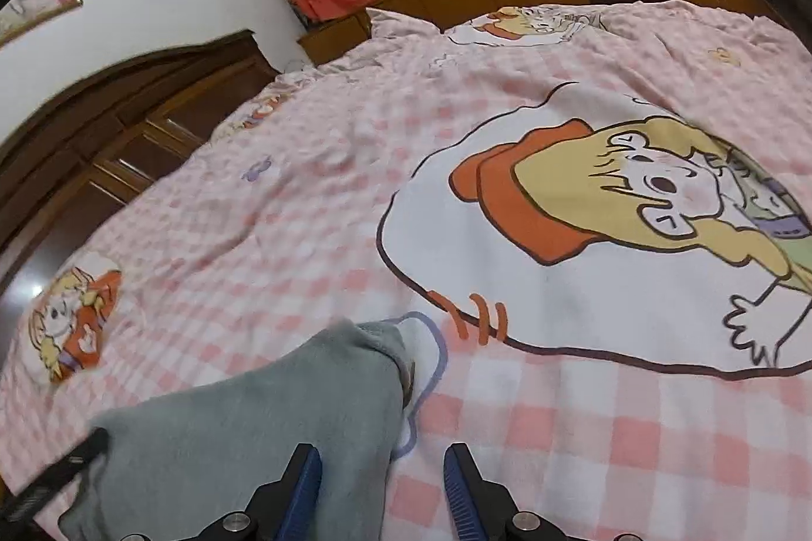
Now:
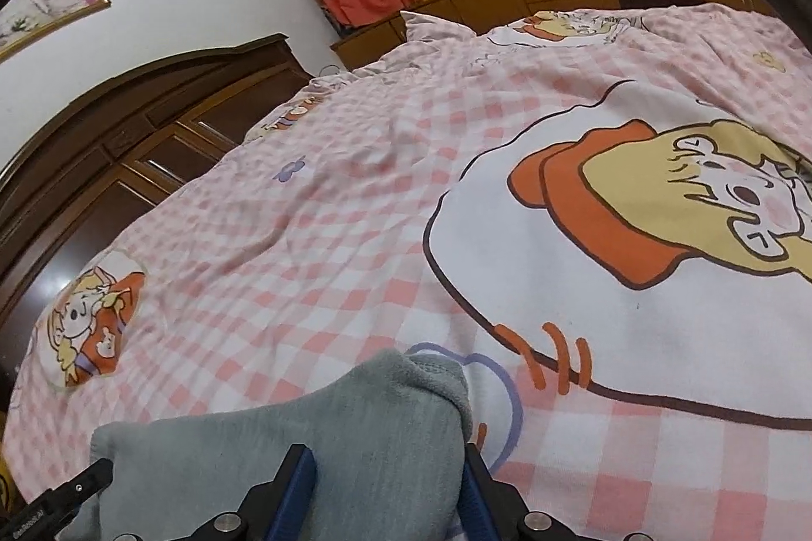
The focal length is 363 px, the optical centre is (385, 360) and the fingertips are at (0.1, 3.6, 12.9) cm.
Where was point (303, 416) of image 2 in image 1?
[278, 379]
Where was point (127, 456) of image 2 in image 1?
[121, 434]
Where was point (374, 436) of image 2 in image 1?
[330, 387]
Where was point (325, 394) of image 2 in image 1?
[295, 360]
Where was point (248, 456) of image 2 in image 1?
[234, 416]
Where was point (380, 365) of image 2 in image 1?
[334, 331]
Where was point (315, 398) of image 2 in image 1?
[283, 362]
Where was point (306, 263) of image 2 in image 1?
[274, 257]
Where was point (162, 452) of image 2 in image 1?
[154, 426]
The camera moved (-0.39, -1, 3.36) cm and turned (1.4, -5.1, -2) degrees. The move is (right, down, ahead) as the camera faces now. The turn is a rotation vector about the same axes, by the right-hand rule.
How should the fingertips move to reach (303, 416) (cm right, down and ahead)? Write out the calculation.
Match in image 1: (278, 379)
Lens distortion: small
Corrected for the turn = (278, 379) rotated by (-1.4, 5.1, 2) degrees = (311, 384)
Disparity in y = 384 - 416 = -32 px
Pixels from centre = 384 - 360 = 24 px
Depth = (focal length * move down - pixels from centre * move ahead) / disparity = (363 * (-1) - 24 * 3.36) / (-32) = (-363 - 80.64) / (-32) = -443.64 / (-32) = 13.9 cm
Right of the camera = (x - centre x) * depth / focal length = (303 - 385) * 13.9 / 363 = -3.1 cm
Down from the camera = (y - centre y) * depth / focal length = (416 - 360) * 13.9 / 363 = 2.1 cm
From the fingertips = (right, down, depth) - fingertips = (-3.1, 2.1, 13.9) - (0.1, 3.6, 12.9) = (-3.2, -1.5, 1.0) cm
Would the fingertips close on that exact spot? maybe
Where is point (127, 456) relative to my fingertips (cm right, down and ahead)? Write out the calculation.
Match in image 1: (121, 434)
Lens distortion: too large to triangulate
Depth by eye ≈ 18.3 cm
Right of the camera ≈ -16.5 cm
Down from the camera ≈ 6.1 cm
From the fingertips = (right, down, depth) - fingertips = (-16.5, 6.1, 18.3) - (0.1, 3.6, 12.9) = (-16.6, 2.5, 5.4) cm
Would the fingertips close on that exact spot? no
